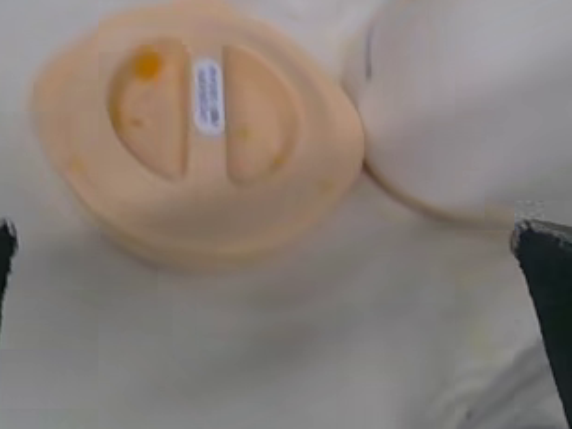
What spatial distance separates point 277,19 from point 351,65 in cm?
5.6

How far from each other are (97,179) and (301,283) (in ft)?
0.30

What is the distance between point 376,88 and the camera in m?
0.32

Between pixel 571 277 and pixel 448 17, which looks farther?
pixel 448 17

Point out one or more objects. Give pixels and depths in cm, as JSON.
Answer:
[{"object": "cream lid", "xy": [199, 145], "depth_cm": 28.8}]

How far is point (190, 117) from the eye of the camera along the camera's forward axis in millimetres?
293

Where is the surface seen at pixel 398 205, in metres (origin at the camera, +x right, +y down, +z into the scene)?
(0.049, -0.004, 0.332)

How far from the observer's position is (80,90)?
0.29 m

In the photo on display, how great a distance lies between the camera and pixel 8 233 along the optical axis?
9.2 cm

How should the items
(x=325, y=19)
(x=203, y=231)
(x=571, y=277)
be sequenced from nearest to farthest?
(x=571, y=277) < (x=203, y=231) < (x=325, y=19)

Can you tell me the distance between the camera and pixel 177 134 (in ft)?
0.96

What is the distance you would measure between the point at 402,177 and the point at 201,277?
0.321 feet

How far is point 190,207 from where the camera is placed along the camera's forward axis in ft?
0.91

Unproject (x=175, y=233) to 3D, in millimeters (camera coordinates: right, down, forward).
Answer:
(-41, 7, 272)

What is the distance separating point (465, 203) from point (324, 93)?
7.6 cm

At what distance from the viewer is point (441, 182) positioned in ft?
1.02

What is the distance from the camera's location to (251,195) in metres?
0.29

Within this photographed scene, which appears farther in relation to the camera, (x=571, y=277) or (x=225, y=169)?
(x=225, y=169)
